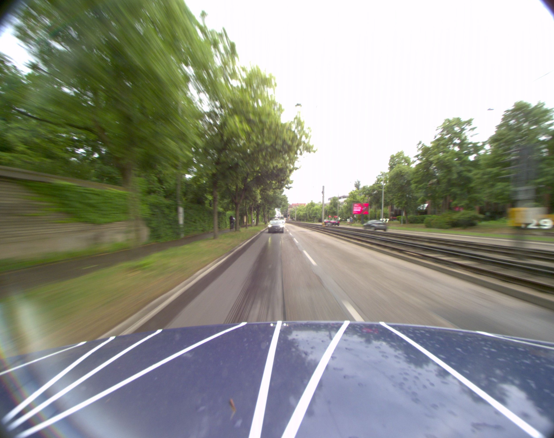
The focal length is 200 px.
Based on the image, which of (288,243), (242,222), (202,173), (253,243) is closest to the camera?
(202,173)

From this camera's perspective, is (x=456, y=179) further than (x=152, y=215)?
Yes

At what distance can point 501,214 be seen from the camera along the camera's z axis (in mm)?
33155

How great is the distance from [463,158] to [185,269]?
34.9 m

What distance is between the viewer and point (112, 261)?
709 cm

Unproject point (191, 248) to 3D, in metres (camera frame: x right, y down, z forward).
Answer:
(-4.00, 1.40, 9.44)

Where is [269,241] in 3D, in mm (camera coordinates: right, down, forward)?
(-513, 1621, 14313)

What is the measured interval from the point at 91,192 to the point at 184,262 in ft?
14.4

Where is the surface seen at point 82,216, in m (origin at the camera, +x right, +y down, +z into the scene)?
(-6.72, -0.07, 7.00)

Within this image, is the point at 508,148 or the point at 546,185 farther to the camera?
the point at 508,148

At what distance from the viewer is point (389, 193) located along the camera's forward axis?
1729 inches

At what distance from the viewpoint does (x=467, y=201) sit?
25146 millimetres

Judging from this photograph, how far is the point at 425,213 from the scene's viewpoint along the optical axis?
147 feet

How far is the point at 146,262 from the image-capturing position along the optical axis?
20.9 feet

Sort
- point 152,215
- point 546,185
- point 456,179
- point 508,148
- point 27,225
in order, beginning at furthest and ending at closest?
point 456,179
point 508,148
point 546,185
point 152,215
point 27,225

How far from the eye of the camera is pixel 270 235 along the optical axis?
760 inches

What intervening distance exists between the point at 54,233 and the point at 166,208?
6.12 m

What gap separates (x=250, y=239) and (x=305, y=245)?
526 cm

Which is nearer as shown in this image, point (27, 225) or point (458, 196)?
point (27, 225)

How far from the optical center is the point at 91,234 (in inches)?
294

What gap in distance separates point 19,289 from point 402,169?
4187 centimetres

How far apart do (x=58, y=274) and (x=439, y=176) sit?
125ft

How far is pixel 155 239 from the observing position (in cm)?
1085
